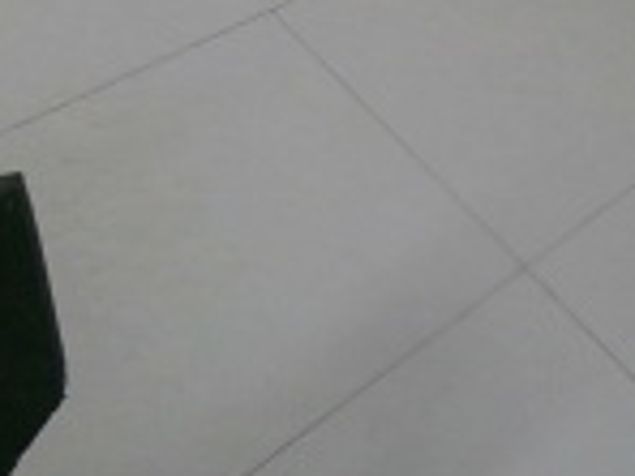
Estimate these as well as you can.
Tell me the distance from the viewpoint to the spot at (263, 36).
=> 23.7 cm
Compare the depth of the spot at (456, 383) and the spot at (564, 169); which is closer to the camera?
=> the spot at (456, 383)
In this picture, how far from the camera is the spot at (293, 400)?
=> 18.4 cm
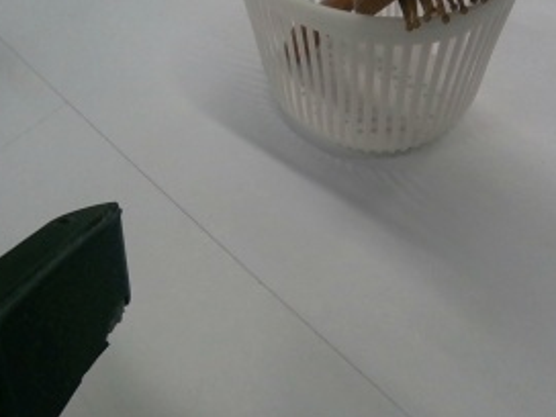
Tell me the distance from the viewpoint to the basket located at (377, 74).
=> 19.1 cm
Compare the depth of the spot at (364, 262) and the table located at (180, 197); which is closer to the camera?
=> the spot at (364, 262)
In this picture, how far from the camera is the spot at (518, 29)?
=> 27.9 cm
